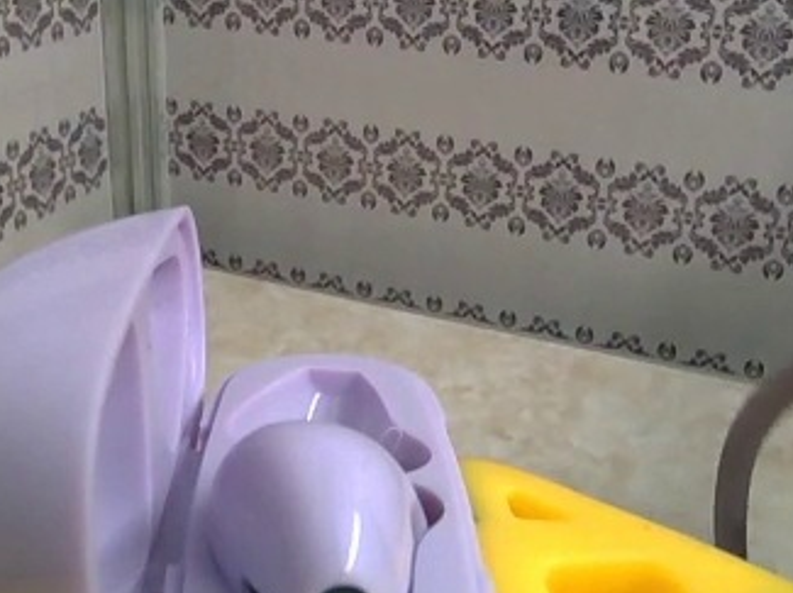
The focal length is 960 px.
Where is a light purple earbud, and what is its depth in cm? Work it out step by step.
Location: (315, 508)
Opposite edges: (207, 517), (414, 564)
Span in the image = sqrt((414 - 207)^2 + (564 - 517)^2) = 212 px
Actual span ≈ 1.5 cm
Distance = focal length * actual span / span in the image = 960 * 1.5 / 212 = 6.8 cm
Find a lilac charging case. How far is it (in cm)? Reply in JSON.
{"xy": [59, 452], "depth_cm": 6.1}
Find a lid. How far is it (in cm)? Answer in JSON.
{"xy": [54, 391], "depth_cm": 6.4}
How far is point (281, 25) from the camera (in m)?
0.749
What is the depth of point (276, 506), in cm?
6.6
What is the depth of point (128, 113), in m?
0.806
